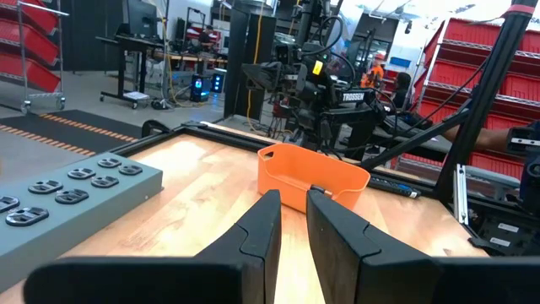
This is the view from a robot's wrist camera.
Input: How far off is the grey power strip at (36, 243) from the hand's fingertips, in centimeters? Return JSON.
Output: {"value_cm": 29.3}
